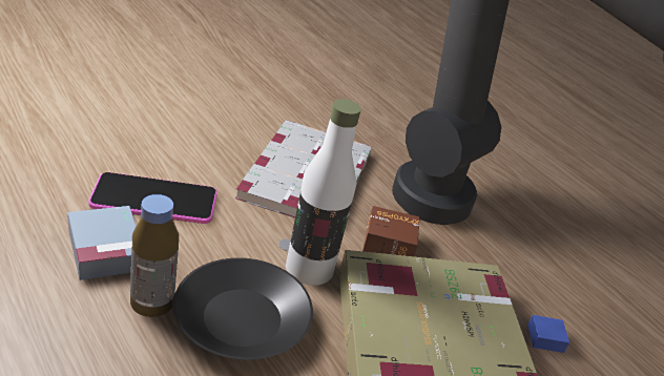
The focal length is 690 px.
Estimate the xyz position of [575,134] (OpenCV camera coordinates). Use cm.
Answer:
(46.2, -10.1, 128.8)

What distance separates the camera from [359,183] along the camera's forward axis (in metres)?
1.022

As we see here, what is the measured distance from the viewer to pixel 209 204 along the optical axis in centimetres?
90.3

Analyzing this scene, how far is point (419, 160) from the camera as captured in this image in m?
0.946

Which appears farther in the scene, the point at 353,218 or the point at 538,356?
the point at 353,218

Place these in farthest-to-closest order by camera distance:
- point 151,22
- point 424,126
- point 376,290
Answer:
point 151,22 → point 424,126 → point 376,290

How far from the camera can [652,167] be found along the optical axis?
1.242 m

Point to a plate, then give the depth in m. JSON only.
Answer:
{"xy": [243, 308], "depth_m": 0.773}

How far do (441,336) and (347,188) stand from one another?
191 mm

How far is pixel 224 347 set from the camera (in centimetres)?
71.7

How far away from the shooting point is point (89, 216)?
813 millimetres

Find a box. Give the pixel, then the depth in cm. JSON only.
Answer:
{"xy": [437, 355], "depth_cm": 71.9}

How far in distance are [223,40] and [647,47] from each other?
1.141m

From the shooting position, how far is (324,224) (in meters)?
0.773

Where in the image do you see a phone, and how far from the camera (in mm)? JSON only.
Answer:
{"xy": [136, 188], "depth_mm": 901}

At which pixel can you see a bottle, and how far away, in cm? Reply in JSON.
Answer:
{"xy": [153, 258], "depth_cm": 69.6}

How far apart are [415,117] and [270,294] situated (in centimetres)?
31.4

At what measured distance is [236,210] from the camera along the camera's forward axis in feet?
3.007

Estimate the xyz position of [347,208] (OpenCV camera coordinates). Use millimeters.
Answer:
(17, 23, 775)

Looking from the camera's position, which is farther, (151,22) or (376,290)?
(151,22)

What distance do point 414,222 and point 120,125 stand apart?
45.6cm
